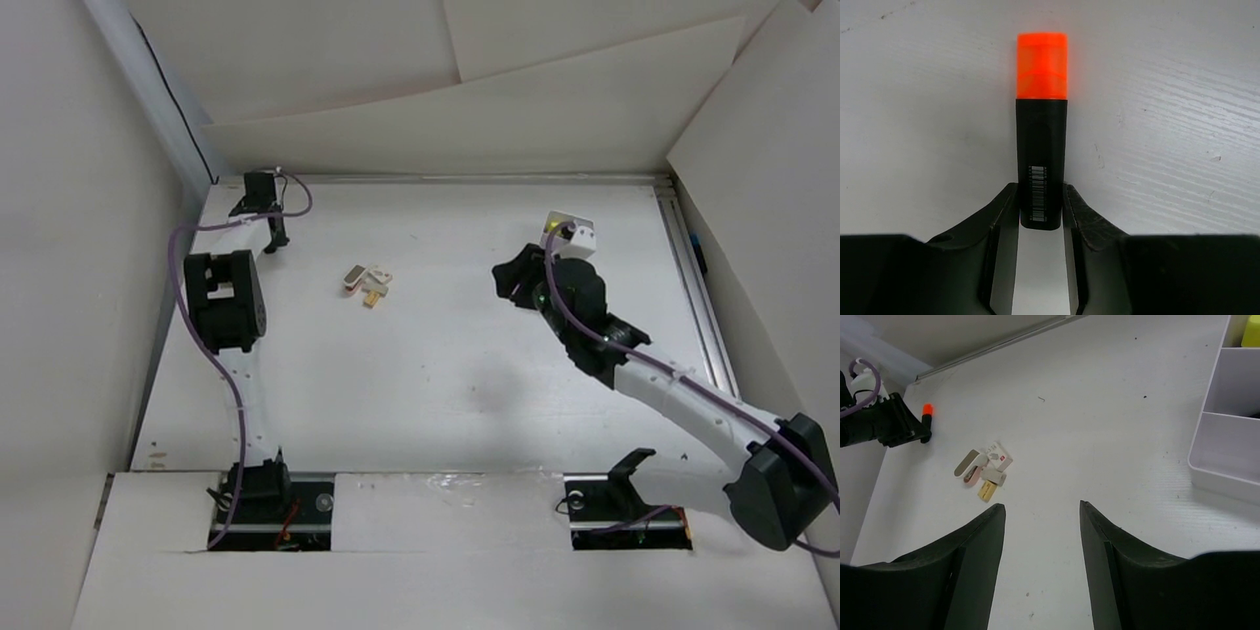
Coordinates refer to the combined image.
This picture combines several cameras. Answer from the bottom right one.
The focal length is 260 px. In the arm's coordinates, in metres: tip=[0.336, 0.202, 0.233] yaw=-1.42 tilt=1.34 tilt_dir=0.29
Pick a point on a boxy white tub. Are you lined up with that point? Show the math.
Boxy white tub: at (1232, 449)
Going straight down, the gripper lands at: (1134, 551)
Gap right in the image ≈ 0.122 m
Gap up in the image ≈ 0.087 m
Image right, in the arm's axes = (cos(yaw), sin(yaw)) = (cos(-1.42), sin(-1.42)) = (0.150, -0.989)
Image up, in the arm's axes = (-sin(yaw), cos(yaw)) = (0.989, 0.150)
Move = gap right × image right + gap up × image up = 0.122 × (0.150, -0.989) + 0.087 × (0.989, 0.150) = (0.104, -0.108) m
Goal = tip + move = (0.336, 0.202) + (0.104, -0.108) = (0.440, 0.094) m
Length of the move = √(0.104² + (-0.108)²) = 0.150 m
Lined up (within 0.02 m)? 0.150 ≥ 0.02, so no
